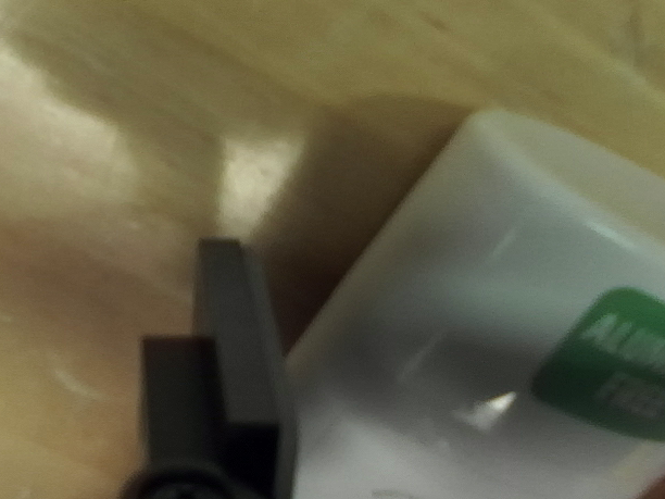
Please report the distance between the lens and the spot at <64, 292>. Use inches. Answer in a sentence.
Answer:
The distance between the lens and the spot at <64, 292> is 6.4 inches.
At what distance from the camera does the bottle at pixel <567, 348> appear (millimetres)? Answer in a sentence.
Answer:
The distance from the camera to the bottle at pixel <567, 348> is 150 millimetres.
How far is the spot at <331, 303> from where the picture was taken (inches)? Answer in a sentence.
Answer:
The spot at <331, 303> sits 6.5 inches from the camera.
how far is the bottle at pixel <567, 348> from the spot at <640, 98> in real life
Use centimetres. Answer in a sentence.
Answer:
A straight line from the spot at <640, 98> to the bottle at pixel <567, 348> would be 3.6 centimetres long.
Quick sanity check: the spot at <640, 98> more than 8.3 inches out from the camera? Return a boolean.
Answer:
false
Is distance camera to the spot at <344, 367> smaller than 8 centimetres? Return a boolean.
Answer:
false
